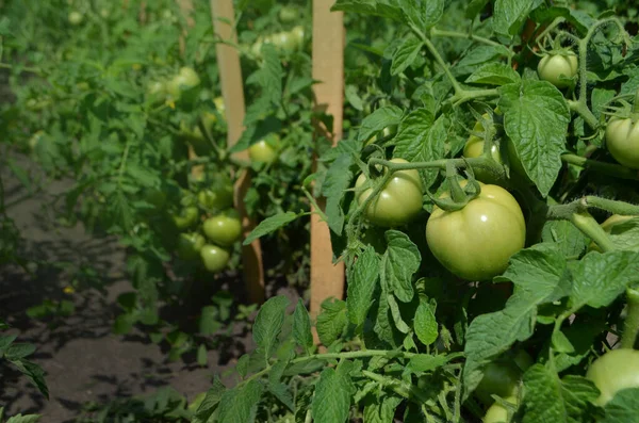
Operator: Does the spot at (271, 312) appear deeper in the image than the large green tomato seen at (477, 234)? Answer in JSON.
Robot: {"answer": true}
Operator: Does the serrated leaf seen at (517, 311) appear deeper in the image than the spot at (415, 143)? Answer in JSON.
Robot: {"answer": false}
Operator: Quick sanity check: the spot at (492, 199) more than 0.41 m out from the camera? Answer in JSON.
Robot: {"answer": true}
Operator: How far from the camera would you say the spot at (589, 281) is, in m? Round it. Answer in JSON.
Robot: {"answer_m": 0.66}
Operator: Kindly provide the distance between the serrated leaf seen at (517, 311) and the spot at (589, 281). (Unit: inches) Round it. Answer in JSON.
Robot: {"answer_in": 2}
